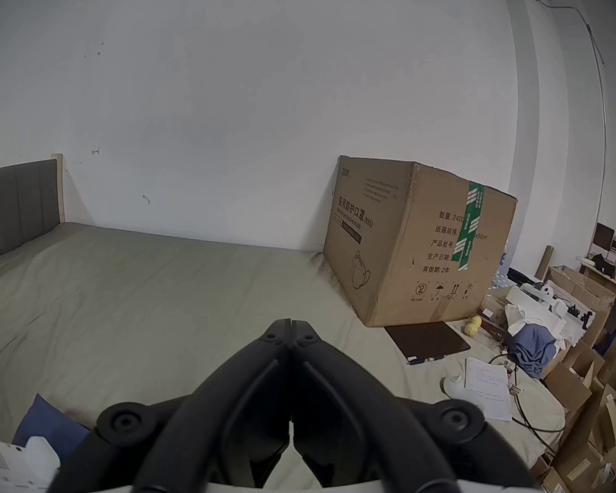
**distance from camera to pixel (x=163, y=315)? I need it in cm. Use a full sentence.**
Along the camera's viewing axis, pixel (x=163, y=315) is 54.8 cm out.

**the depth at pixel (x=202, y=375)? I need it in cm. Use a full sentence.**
Measured from the camera, pixel (x=202, y=375) is 42.1 cm away.

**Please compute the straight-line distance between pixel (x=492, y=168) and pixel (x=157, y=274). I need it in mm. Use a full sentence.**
The distance of pixel (x=492, y=168) from pixel (x=157, y=274) is about 2003 mm.

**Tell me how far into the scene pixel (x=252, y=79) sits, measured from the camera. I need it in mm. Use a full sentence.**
In this image, the depth of pixel (x=252, y=79) is roughly 882 mm.

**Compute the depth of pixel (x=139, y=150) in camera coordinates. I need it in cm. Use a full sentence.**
The depth of pixel (x=139, y=150) is 88.4 cm.

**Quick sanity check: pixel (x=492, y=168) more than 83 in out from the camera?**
No.

